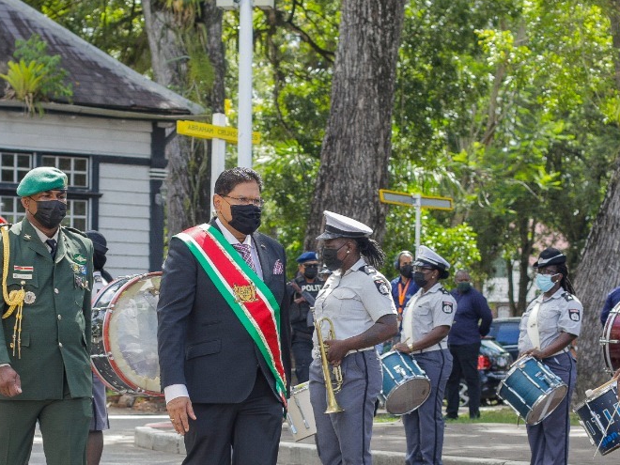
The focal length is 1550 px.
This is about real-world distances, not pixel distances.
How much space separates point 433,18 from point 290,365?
1043 inches

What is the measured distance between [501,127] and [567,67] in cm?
1184

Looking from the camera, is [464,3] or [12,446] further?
[464,3]

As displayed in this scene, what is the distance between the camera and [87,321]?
7.75 m

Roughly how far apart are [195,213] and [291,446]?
11.4m

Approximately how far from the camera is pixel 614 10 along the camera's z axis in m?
31.3

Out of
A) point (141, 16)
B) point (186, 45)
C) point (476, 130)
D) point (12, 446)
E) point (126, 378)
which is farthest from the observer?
point (476, 130)

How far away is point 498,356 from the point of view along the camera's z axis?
87.6 feet

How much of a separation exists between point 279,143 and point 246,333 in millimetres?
30882

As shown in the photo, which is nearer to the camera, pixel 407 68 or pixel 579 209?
pixel 407 68

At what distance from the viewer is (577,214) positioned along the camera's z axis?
153ft

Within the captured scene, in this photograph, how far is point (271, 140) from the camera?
123ft

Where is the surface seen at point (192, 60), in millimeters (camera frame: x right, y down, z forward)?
(-1934, -2828, 25912)

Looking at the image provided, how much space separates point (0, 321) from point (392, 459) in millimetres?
7064

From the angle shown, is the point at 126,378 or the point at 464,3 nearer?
the point at 126,378

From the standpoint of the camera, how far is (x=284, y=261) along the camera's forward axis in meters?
7.36

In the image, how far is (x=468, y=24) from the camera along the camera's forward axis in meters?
33.4

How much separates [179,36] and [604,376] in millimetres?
10691

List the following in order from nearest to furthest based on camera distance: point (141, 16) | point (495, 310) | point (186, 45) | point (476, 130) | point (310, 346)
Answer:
point (310, 346)
point (186, 45)
point (141, 16)
point (476, 130)
point (495, 310)

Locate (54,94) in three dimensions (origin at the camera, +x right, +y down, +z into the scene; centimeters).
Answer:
(-405, -219, 2515)

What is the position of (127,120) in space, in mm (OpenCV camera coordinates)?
(-3067, -1877, 26516)

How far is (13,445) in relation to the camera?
759cm

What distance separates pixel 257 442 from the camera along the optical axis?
274 inches
